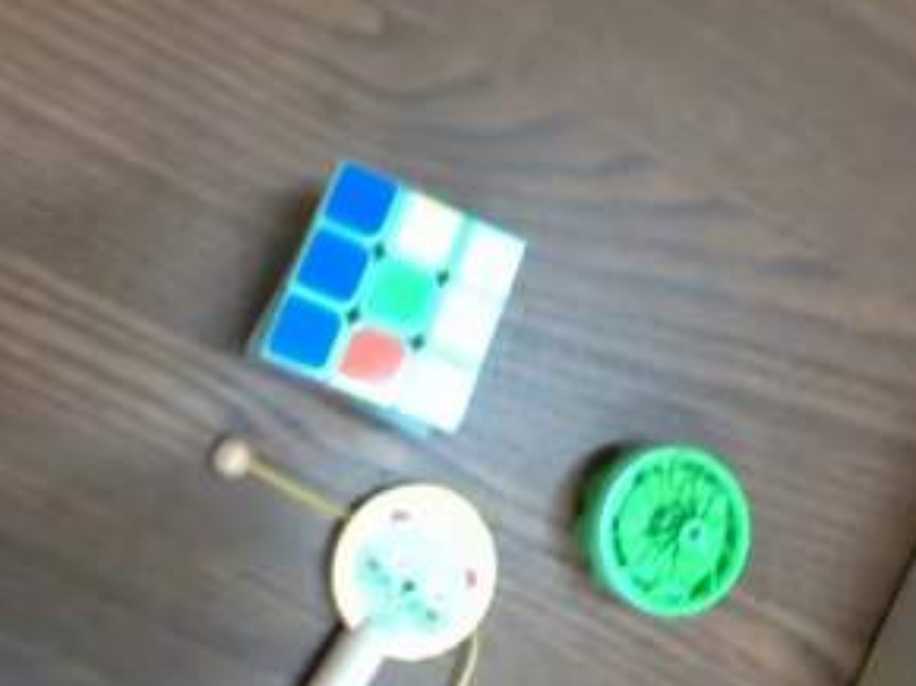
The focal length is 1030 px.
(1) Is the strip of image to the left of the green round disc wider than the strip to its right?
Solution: yes
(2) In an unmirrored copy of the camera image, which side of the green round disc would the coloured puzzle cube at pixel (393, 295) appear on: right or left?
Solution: left
